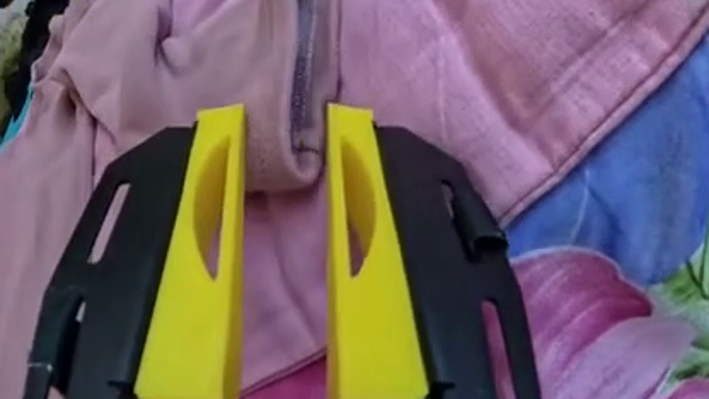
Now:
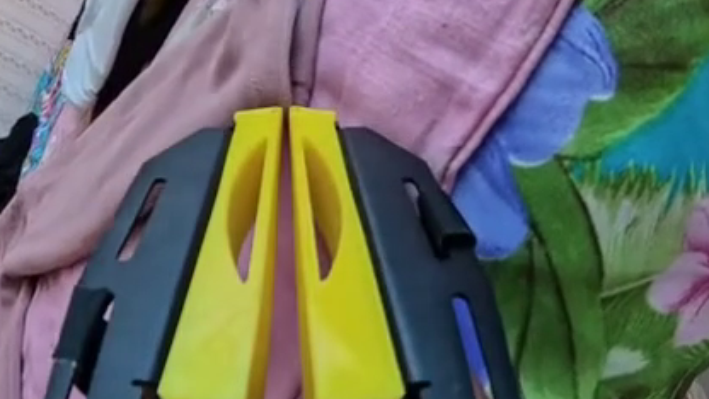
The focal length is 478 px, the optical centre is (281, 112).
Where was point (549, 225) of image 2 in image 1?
out of view
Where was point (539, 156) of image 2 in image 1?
out of view
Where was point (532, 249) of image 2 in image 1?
out of view
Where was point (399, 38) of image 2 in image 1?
out of view
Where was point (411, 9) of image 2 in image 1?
out of view
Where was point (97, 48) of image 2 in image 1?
out of view
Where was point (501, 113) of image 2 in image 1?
out of view
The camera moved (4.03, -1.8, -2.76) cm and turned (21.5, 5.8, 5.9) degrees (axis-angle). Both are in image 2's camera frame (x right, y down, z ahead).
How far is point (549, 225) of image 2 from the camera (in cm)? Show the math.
Same point in image 1: out of view, so can't triangulate
Depth ≈ 10.4 cm
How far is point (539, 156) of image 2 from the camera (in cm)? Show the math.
Same point in image 1: out of view, so can't triangulate
Depth ≈ 10.8 cm
